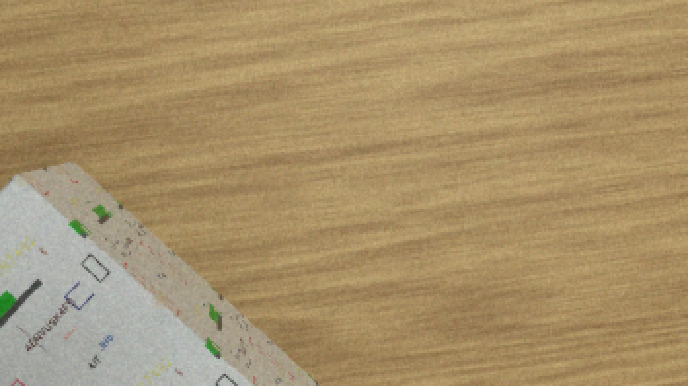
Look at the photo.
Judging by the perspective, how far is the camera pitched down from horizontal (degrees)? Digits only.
82
